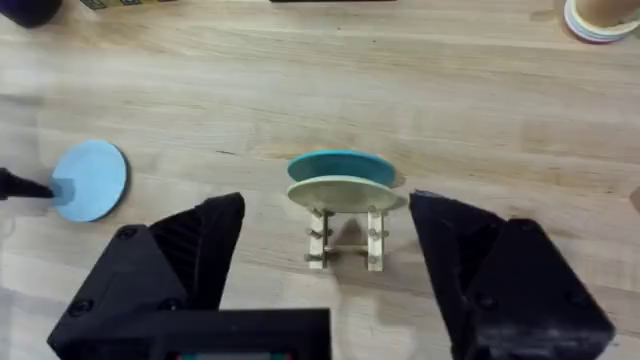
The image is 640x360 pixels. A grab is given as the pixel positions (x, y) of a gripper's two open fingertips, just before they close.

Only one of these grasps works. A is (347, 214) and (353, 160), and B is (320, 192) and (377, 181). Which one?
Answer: A

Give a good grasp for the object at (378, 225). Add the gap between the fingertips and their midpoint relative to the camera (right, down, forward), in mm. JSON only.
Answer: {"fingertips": [[329, 162], [333, 212]], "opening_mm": 50, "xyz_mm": [7, 13, 358]}

